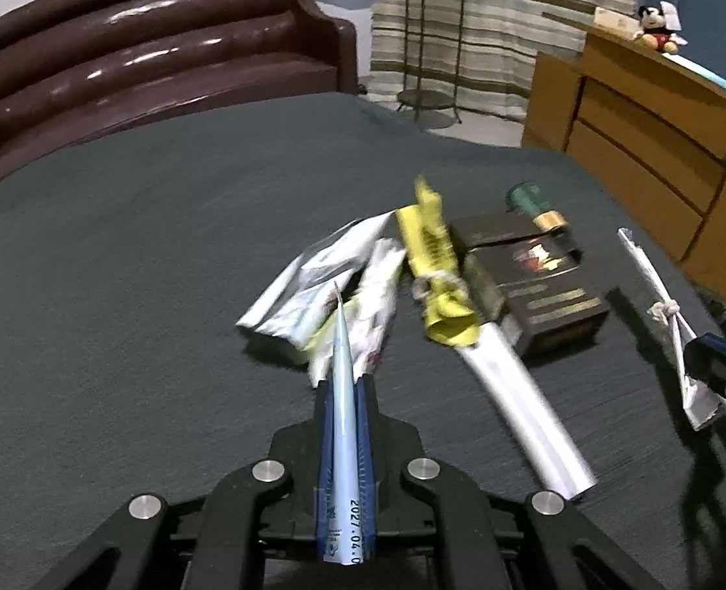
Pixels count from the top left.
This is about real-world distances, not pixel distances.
The spot at (150, 473) and the spot at (12, 255): distance?
Answer: ~24.6 cm
Say the depth of the spot at (201, 89).
Answer: ~132.7 cm
what depth is the spot at (12, 255) at
Answer: ~22.9 cm
Please tell me the depth of the spot at (118, 166) as seen from the camera.
Answer: ~33.0 cm
Find the distance between the spot at (379, 503) and the camera.
Answer: ~7.2 cm
distance camera the spot at (237, 228)
Answer: ~24.4 cm
i need the depth for the spot at (70, 462)
Answer: ~12.7 cm
Let me know the depth of the spot at (150, 473).
Answer: ~13.1 cm
